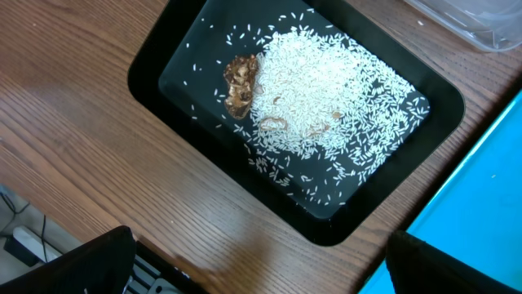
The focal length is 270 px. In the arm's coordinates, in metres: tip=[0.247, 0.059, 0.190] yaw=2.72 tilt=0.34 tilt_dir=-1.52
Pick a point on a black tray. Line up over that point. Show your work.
Black tray: at (325, 224)
Going straight down, the gripper lands at: (290, 152)
Error right in the picture ≈ 0.040 m
Error up in the picture ≈ -0.076 m
Picture right, in the arm's axes = (cos(yaw), sin(yaw)) = (cos(2.72), sin(2.72)) = (-0.912, 0.409)
Picture up, in the arm's axes = (-sin(yaw), cos(yaw)) = (-0.409, -0.912)
Move = error right × picture right + error up × picture up = 0.040 × (-0.912, 0.409) + (-0.076) × (-0.409, -0.912) = (-0.005, 0.086) m
Goal = tip + move = (0.247, 0.059) + (-0.005, 0.086) = (0.242, 0.145) m
Length of the move = √((-0.005)² + 0.086²) = 0.086 m
Lined up before the move (within 0.02 m)? 0.086 ≥ 0.02, so no
